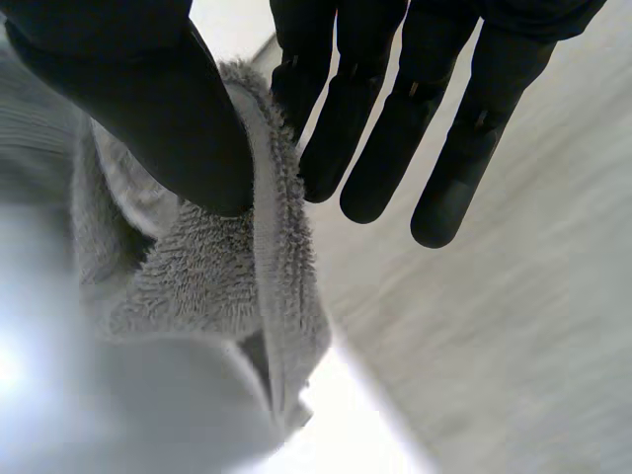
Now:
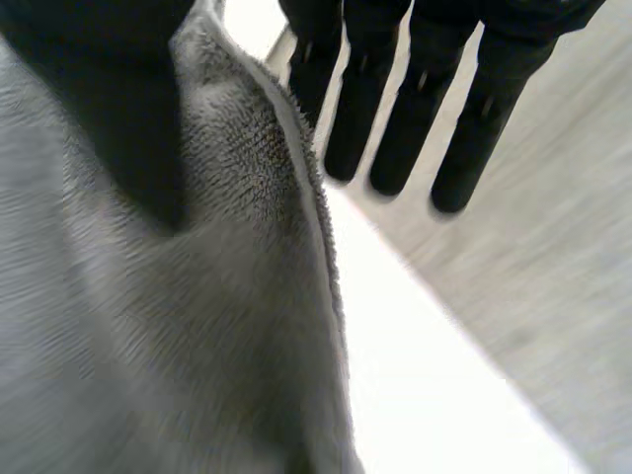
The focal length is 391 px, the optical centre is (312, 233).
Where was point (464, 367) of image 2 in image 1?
[391, 457]
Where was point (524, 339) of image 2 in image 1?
[459, 426]
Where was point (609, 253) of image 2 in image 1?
[549, 333]
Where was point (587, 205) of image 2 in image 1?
[527, 280]
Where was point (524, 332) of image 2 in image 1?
[460, 418]
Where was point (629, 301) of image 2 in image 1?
[569, 389]
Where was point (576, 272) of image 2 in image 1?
[515, 352]
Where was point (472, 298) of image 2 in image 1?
[405, 374]
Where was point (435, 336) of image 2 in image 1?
[361, 415]
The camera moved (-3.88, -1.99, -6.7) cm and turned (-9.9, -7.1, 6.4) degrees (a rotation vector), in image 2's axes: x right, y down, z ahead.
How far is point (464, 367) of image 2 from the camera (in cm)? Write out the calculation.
Match in image 1: (391, 457)
Lens distortion: small
Corrected for the turn = (391, 457) rotated by (9.9, 7.1, -6.4) degrees = (455, 369)
Disparity in x = 455 - 464 = -9 px, too small to triangulate
Depth ≈ 57.8 cm
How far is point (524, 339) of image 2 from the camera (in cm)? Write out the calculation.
Match in image 1: (459, 426)
Lens distortion: small
Corrected for the turn = (459, 426) rotated by (9.9, 7.1, -6.4) degrees = (523, 337)
Disparity in y = 337 - 339 = -2 px, too small to triangulate
Depth ≈ 60.0 cm
